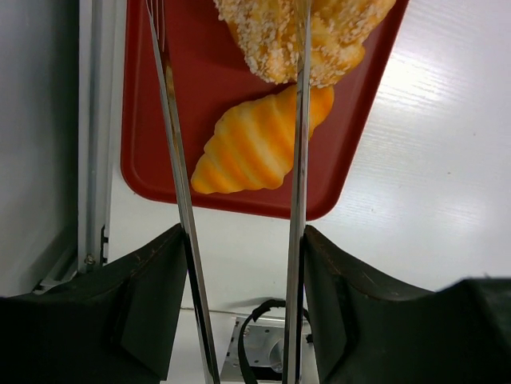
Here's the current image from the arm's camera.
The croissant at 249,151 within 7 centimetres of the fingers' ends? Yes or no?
No.
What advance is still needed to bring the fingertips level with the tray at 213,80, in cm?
Roughly 17.3 centimetres.
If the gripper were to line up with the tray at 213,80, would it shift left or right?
Left.
